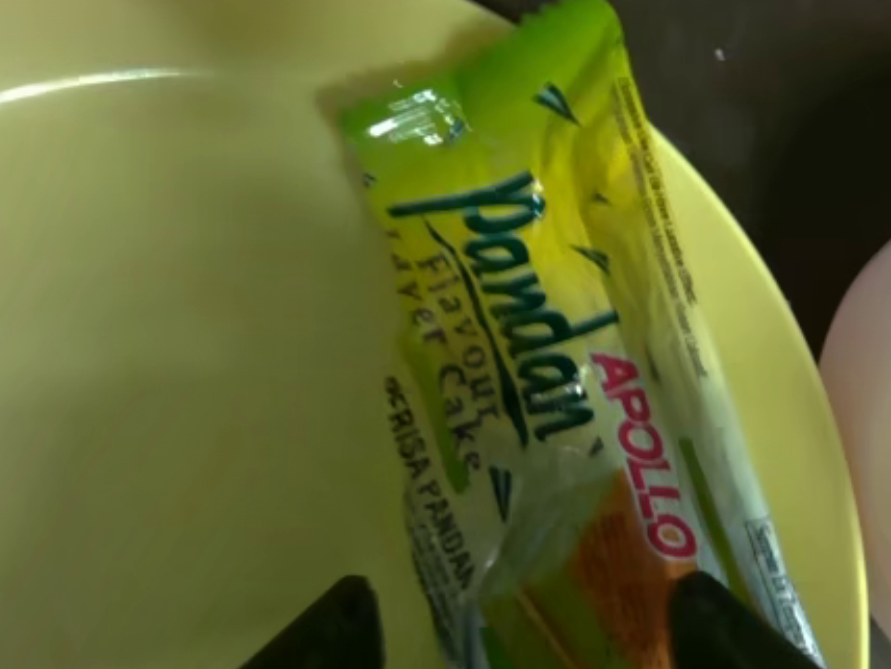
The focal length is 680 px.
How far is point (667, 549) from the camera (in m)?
0.096
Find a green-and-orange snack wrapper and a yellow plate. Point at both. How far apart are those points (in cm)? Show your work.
Green-and-orange snack wrapper: at (583, 490), depth ≈ 9.8 cm
Yellow plate: at (125, 484), depth ≈ 10.2 cm
Offset across the image ≈ 6.9 cm
Depth offset = 10.2 − 9.8 = 0.4 cm
Distance = √(offset across the image² + depth offset²) = √(6.9² + 0.4²) = 6.9 cm
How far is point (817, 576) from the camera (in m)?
0.103
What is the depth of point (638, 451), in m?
0.098
